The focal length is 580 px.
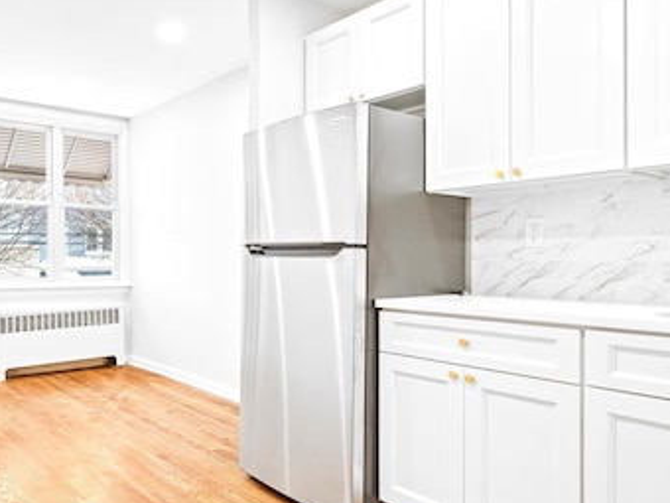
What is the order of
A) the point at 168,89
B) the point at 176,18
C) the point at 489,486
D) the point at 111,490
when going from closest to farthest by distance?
the point at 489,486 < the point at 111,490 < the point at 176,18 < the point at 168,89

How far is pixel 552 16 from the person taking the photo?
7.46ft

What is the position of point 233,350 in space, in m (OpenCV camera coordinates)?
(-0.81, 0.77, 4.43)

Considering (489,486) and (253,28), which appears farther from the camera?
(253,28)

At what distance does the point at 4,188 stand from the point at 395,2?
13.7 feet

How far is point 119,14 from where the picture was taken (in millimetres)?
3346

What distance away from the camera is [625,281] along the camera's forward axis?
2.42m

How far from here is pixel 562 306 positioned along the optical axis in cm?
224

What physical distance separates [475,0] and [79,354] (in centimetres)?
456

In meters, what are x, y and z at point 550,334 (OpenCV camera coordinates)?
(0.67, 0.27, 1.99)

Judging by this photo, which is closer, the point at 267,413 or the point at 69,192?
the point at 267,413

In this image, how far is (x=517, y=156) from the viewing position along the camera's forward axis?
2.37 m

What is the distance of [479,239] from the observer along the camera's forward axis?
2873mm

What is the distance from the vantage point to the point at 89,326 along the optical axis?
5.34 meters

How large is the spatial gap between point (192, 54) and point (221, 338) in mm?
2185

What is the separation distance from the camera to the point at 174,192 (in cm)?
517

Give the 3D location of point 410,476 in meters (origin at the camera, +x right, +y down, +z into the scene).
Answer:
(0.28, 0.89, 2.36)

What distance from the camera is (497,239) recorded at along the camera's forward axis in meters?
2.81

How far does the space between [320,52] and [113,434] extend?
2572 millimetres

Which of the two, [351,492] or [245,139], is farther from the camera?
[245,139]

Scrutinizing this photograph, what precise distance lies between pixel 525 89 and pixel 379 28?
0.84m

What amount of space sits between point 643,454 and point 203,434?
248 centimetres

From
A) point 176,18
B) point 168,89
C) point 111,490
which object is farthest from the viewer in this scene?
point 168,89
